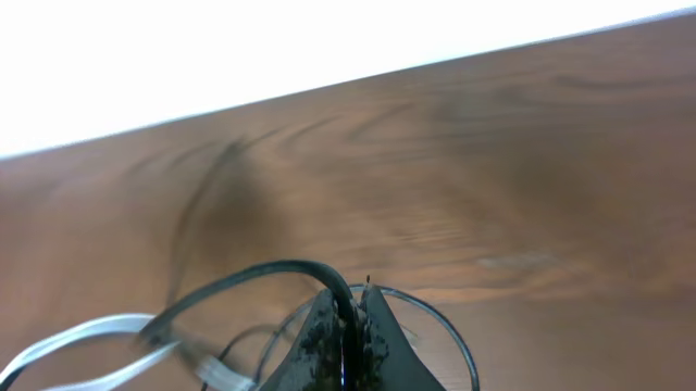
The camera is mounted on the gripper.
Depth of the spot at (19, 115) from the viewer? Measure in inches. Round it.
24 inches
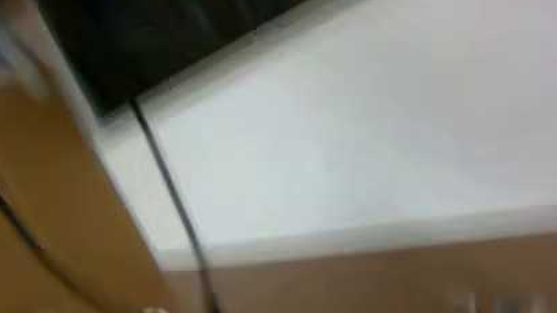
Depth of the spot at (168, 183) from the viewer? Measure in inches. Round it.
40 inches
